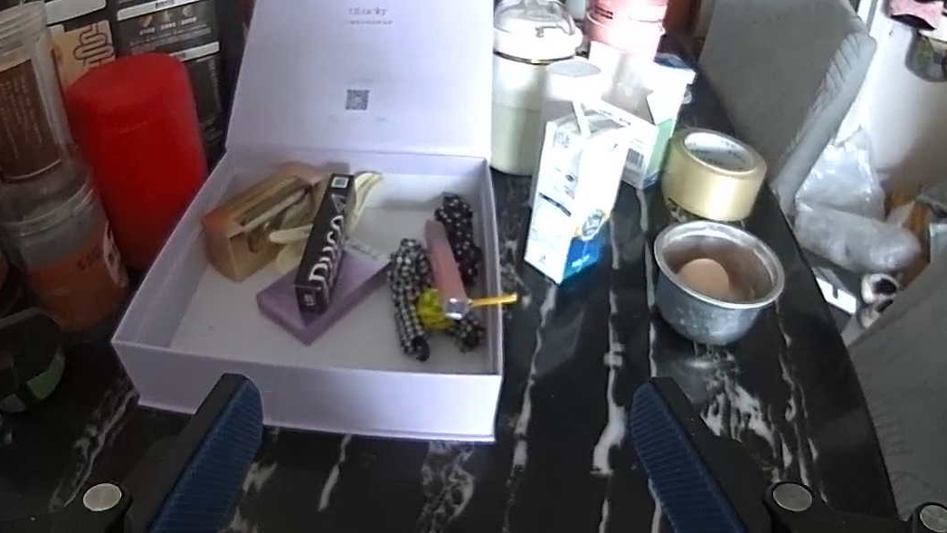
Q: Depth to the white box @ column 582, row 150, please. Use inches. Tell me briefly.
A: 13.8 in, roughly.
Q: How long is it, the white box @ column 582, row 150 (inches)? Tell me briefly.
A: About 5.2 in.
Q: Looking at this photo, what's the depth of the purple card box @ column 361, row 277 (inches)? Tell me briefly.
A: 15.1 in, roughly.
